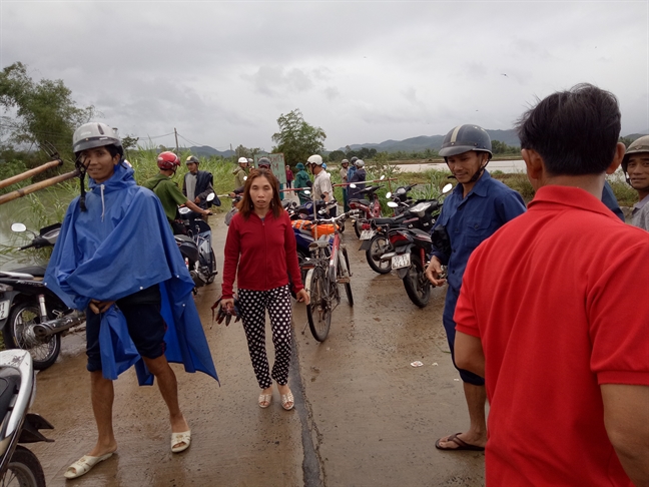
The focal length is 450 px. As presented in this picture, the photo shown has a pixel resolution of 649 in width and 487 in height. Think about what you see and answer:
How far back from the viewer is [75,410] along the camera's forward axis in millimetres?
3352

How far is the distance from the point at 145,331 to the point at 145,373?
473mm

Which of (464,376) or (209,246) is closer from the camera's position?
(464,376)

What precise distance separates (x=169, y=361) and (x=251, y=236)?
0.96 m

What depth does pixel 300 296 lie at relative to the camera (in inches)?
131

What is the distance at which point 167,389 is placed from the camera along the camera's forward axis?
2746 mm

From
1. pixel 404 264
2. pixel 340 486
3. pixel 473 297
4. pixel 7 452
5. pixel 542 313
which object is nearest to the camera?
pixel 542 313

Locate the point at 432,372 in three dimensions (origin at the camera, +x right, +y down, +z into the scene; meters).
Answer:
(0.88, 1.05, 3.69)

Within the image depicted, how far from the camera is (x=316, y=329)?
4277 millimetres

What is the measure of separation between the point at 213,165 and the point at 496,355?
19653mm

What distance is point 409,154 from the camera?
226 ft

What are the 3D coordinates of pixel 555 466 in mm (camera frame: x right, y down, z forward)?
(482, 465, 945)

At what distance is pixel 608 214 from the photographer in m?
0.96

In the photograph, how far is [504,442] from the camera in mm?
1036

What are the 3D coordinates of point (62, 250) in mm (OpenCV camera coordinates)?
(-1430, 36, 2471)

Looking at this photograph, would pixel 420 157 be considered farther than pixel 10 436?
Yes

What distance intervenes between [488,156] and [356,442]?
6.19 feet

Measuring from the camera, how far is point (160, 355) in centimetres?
264

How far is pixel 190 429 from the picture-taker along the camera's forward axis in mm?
2994

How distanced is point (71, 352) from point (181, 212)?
2699mm

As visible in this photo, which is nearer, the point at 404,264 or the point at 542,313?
the point at 542,313

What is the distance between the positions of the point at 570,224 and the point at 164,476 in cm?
255

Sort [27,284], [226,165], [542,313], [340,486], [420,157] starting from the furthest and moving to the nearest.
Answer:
[420,157]
[226,165]
[27,284]
[340,486]
[542,313]
